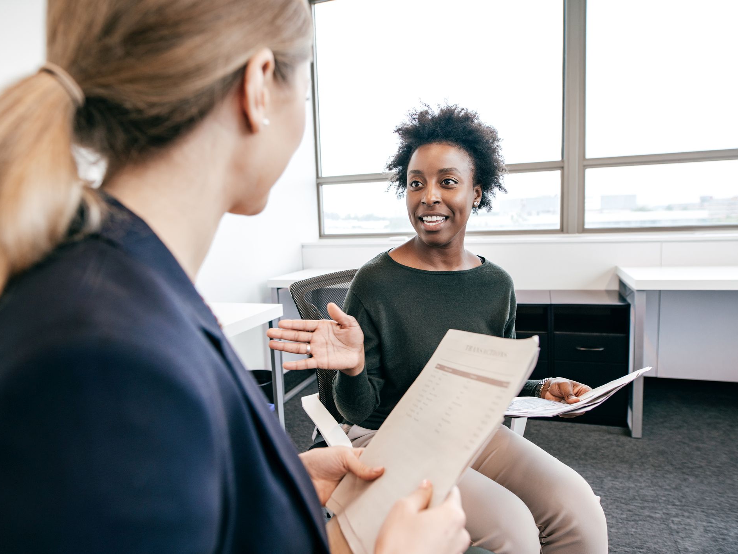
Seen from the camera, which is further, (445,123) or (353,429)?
(445,123)

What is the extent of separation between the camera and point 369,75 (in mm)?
3572

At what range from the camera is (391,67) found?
137 inches

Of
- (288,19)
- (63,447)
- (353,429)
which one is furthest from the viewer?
(353,429)

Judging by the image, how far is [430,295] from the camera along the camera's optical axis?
1243 mm

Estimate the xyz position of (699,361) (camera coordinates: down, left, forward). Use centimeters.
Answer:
(50, -197, 278)

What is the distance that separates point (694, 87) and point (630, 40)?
1.56 feet

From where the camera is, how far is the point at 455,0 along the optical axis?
3232mm

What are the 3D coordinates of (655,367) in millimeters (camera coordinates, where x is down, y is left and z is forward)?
(558, -1772, 2886)

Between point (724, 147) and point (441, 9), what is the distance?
79.1 inches

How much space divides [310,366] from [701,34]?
3.16 m

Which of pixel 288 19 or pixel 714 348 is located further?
pixel 714 348

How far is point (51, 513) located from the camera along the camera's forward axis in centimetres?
33

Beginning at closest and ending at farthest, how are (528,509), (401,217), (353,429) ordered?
(528,509), (353,429), (401,217)

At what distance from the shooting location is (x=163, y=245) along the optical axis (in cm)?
43

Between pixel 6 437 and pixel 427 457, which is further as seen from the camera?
pixel 427 457

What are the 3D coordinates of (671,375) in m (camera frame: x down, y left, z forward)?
(0.60, -1.84, 2.84)

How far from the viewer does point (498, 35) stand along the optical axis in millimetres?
3174

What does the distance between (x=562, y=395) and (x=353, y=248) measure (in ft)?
8.11

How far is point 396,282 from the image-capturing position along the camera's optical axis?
4.09 feet

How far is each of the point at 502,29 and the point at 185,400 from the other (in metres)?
3.48

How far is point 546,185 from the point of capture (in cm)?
321

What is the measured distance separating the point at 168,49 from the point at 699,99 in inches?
130
